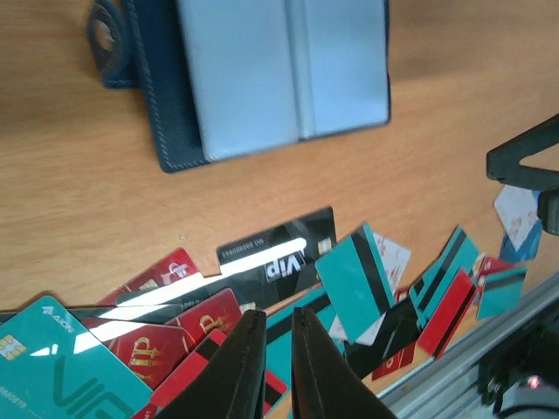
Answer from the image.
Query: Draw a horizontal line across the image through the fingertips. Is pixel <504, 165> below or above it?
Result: above
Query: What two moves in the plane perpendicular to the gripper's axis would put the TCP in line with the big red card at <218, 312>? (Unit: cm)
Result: 3.7 cm to the left, then 7.4 cm down
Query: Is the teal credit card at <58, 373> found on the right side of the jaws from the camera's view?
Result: no
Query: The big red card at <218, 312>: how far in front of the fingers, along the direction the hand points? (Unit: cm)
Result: approximately 8.5 cm
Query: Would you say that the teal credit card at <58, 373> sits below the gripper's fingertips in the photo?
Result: yes
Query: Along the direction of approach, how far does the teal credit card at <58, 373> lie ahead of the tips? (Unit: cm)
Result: approximately 4.2 cm
